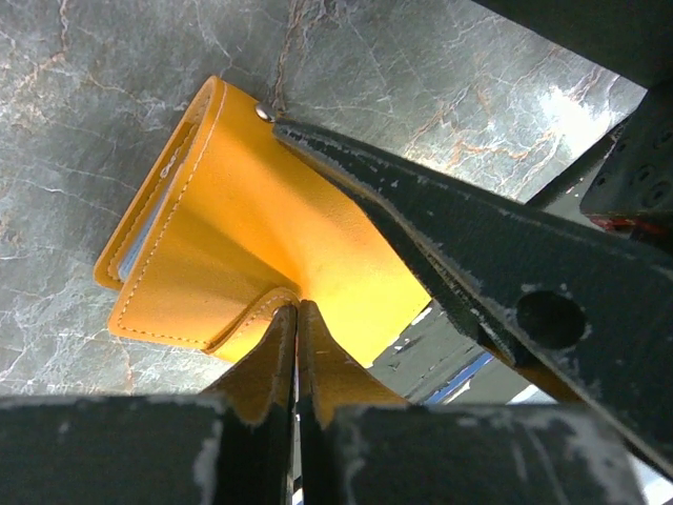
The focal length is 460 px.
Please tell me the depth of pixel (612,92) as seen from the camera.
Approx. 0.177 meters.

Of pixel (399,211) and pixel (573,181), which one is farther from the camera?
Pixel (573,181).

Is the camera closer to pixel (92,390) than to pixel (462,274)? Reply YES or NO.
NO.

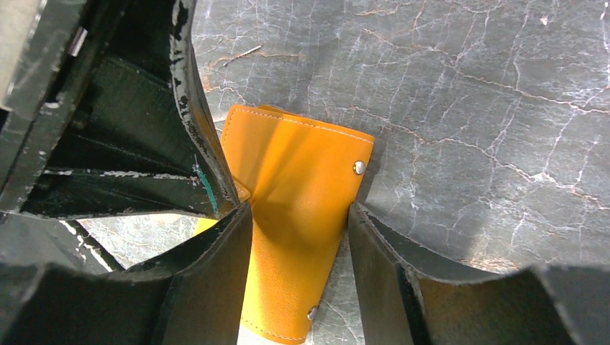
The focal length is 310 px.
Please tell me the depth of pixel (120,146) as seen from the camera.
Approx. 0.099 meters.

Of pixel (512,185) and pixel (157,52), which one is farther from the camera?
Pixel (512,185).

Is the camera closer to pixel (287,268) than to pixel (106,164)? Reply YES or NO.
NO.

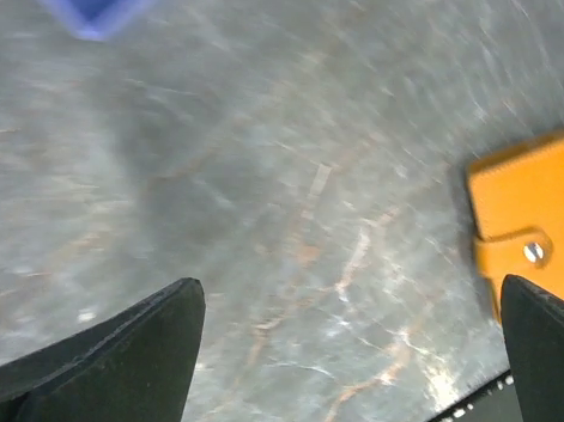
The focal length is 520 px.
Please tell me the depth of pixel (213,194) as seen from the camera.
Approx. 0.250 meters.

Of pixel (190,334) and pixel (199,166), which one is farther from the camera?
Pixel (199,166).

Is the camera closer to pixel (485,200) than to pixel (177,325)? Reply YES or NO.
NO.

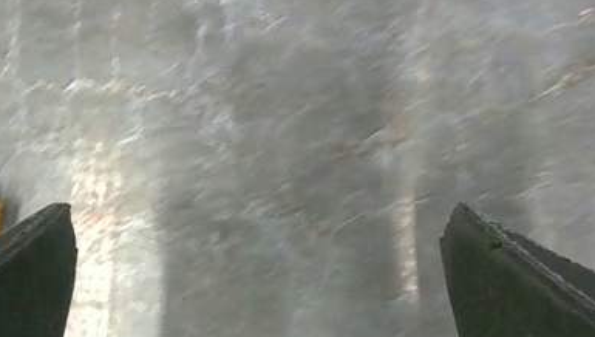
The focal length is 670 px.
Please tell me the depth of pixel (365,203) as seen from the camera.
Approx. 0.181 meters.

